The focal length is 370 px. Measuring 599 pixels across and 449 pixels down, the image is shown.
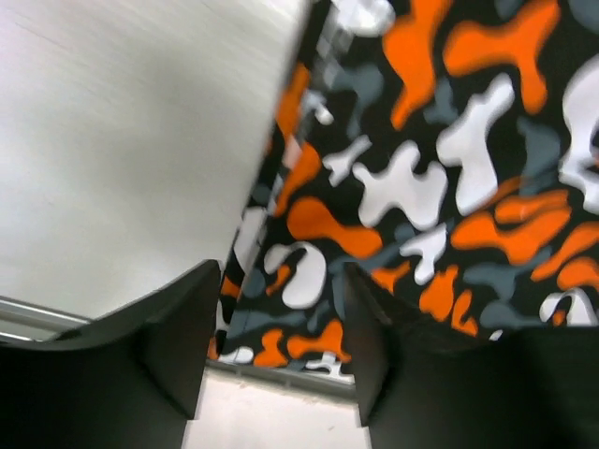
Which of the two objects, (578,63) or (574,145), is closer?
(578,63)

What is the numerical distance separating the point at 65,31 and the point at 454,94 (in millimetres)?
172

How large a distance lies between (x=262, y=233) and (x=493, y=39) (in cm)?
14.9

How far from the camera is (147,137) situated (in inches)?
7.02

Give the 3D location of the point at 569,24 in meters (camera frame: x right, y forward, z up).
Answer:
(0.121, 0.160, 0.090)

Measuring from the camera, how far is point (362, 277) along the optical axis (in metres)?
0.120

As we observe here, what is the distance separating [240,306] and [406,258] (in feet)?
0.374

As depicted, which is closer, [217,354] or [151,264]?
[151,264]

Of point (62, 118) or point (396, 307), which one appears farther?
point (62, 118)

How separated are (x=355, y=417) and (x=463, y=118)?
13.21 inches

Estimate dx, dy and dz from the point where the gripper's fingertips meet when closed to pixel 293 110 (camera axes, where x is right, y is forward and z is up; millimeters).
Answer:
(5, 27, 73)

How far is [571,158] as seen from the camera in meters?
0.202

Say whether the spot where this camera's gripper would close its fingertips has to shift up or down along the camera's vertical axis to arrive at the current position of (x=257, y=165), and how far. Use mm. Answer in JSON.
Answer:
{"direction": "up", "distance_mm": 50}

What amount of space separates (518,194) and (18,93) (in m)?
0.260

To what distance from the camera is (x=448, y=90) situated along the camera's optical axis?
0.171 m

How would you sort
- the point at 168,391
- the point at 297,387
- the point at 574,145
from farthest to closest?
the point at 297,387, the point at 574,145, the point at 168,391

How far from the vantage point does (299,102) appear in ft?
0.568

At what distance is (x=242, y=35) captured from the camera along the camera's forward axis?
0.154 metres

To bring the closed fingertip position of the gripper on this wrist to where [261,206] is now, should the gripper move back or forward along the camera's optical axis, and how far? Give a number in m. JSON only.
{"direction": "forward", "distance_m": 0.060}

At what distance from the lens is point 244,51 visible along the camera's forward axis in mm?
159

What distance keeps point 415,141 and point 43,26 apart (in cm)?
17.1

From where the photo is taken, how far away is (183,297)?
103 millimetres

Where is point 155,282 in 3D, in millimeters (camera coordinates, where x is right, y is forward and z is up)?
(-91, 240, -36)

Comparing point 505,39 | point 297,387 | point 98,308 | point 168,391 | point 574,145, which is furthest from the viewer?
point 297,387

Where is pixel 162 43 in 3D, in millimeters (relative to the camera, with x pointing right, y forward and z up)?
(-56, 153, 78)

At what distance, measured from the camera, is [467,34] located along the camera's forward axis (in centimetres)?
15.7

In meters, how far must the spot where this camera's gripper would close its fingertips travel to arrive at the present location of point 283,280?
0.093
